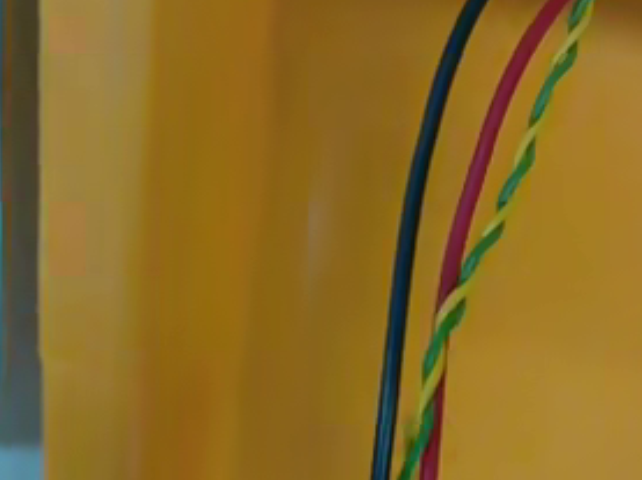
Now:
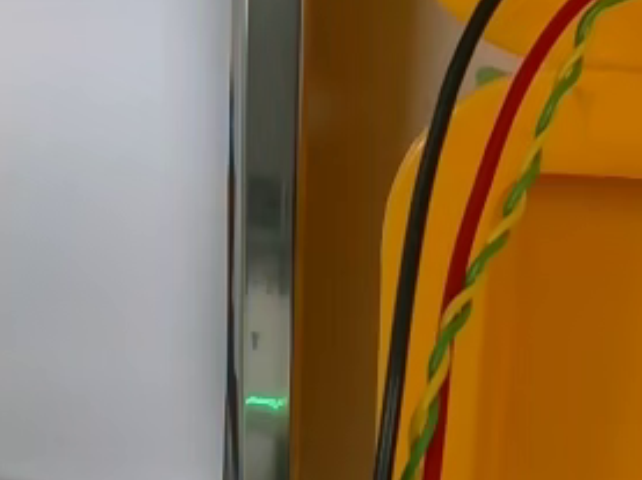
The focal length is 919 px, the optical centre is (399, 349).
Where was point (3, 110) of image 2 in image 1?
out of view
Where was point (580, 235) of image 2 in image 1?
[340, 18]
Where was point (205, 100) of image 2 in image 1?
out of view
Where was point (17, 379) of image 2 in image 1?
out of view
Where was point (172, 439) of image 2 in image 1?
out of view
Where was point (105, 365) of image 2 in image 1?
out of view
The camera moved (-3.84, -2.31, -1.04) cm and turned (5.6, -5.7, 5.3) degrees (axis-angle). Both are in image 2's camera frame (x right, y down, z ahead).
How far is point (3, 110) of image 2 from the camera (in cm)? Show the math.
In image 1: out of view, so can't triangulate
Depth by eye ≈ 21.1 cm
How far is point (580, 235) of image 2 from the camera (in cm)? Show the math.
In image 1: (340, 18)
Lens distortion: small
With the camera's turn undone = (340, 18) rotated by (-5.6, 5.7, -5.3) degrees = (407, 119)
Parallax in x = 407 - 580 = -173 px
Pixels from centre = 407 - 399 = 8 px
Depth = (focal length × move right - pixels from centre × move ahead) / parallax = (919 × (-3.84) - 8 × (-1.04)) / (-173) = (-3528.96 - (-8.32)) / (-173) = -3520.64 / (-173) = 20.4 cm
